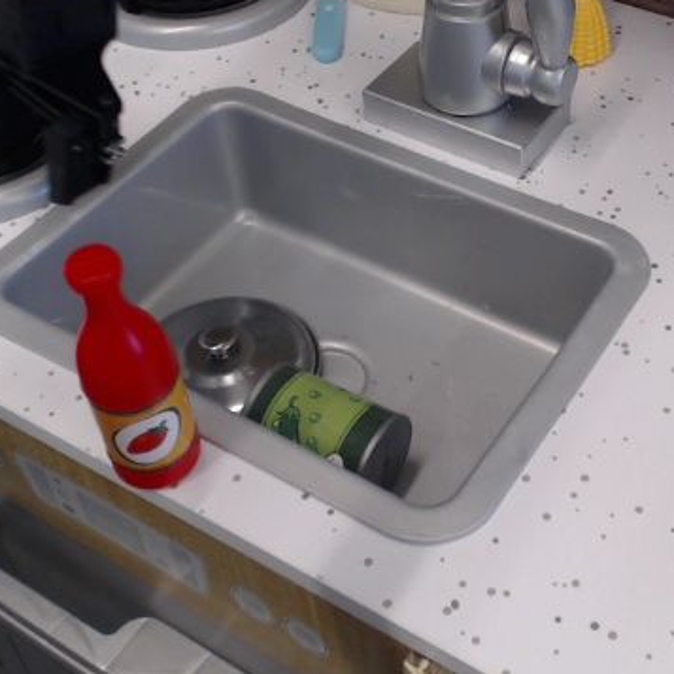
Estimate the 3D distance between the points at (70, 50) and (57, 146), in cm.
4.0
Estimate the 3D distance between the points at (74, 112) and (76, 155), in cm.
1.9
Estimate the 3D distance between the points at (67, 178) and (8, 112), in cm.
6.7
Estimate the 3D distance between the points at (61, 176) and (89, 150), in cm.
2.1
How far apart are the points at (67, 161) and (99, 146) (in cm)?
1.7
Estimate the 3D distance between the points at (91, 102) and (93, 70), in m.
0.018
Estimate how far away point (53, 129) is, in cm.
46.9
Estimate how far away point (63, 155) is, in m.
0.478
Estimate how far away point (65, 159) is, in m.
0.478
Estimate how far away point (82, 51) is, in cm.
47.5
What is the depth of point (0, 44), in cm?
46.4
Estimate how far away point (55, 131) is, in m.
0.469
